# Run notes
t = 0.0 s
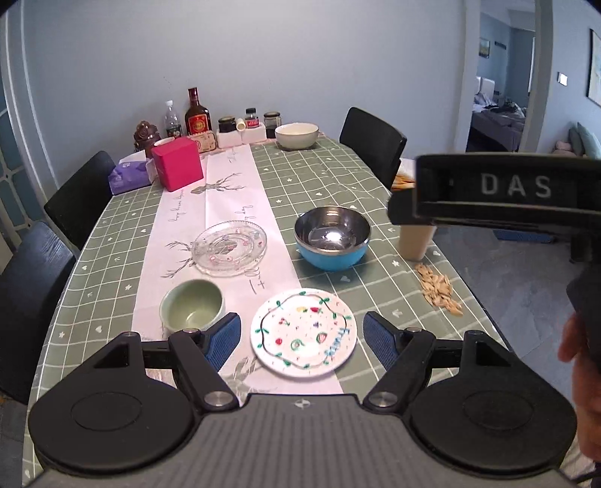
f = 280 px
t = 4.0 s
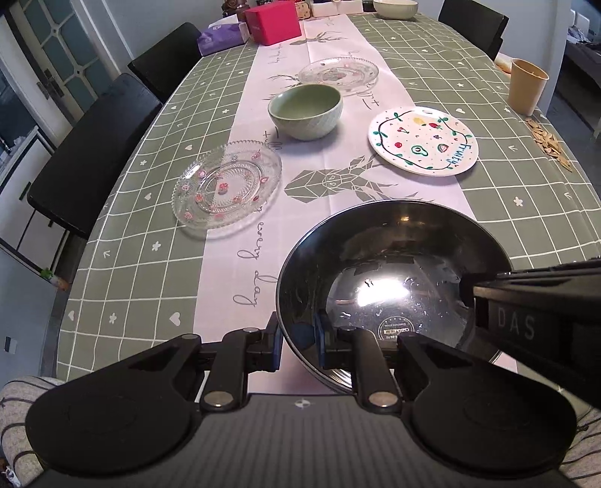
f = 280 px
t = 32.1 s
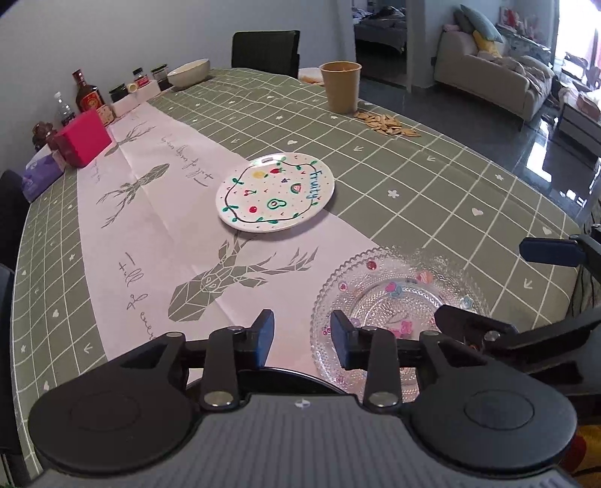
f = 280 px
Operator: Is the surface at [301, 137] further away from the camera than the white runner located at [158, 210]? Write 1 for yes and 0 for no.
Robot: 1
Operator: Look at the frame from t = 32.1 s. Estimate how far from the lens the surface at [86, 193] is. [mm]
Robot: 448 mm, roughly.
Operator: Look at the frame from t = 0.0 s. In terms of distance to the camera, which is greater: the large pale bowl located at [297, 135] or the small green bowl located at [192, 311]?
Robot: My answer is the large pale bowl.
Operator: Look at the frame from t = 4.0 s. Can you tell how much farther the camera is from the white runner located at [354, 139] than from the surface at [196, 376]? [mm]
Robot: Around 261 mm, I think.
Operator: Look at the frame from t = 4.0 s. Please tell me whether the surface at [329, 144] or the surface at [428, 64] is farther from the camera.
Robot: I think the surface at [428, 64].
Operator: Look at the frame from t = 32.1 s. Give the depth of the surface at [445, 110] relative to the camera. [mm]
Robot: That's 1869 mm.
